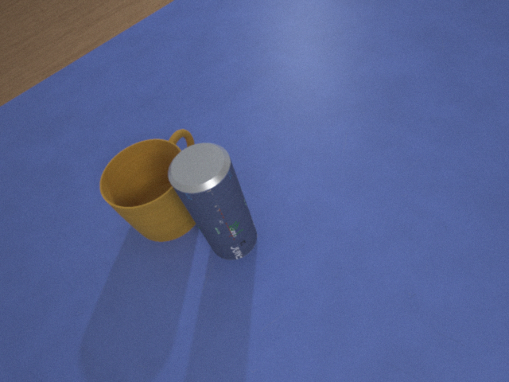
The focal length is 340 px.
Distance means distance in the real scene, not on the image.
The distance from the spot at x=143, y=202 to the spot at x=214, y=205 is 190 mm.
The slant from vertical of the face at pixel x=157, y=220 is 2°.
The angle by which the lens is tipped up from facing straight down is 37°.
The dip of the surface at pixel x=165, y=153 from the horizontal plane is 89°.
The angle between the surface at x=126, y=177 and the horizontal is 88°.
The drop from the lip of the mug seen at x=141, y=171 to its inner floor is 76 mm.
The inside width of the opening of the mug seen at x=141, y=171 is 91 mm.
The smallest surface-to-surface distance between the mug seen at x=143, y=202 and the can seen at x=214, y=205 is 25 mm.
